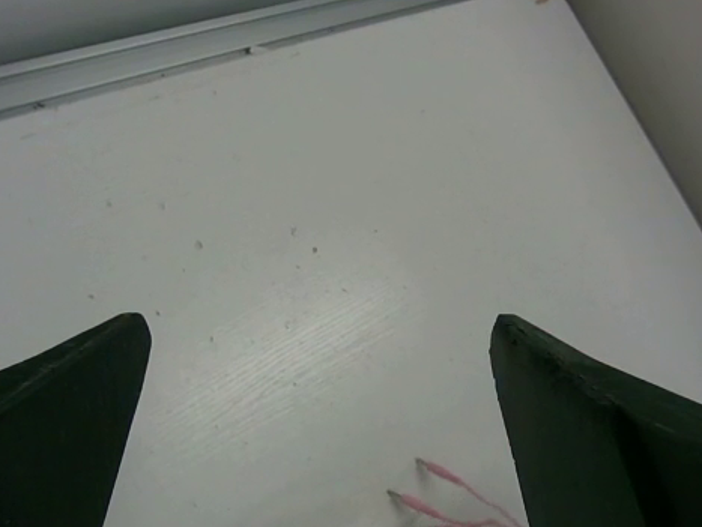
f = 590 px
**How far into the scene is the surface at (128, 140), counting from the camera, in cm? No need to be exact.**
Maybe 52 cm.

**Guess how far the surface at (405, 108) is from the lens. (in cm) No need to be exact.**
Looks like 65 cm.

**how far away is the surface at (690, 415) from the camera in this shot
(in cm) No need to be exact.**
I'd say 8 cm.

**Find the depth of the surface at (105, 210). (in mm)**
Roughly 491 mm from the viewpoint.

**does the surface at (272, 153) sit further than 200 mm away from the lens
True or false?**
true

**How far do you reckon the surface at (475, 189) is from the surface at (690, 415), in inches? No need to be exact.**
About 23 in.

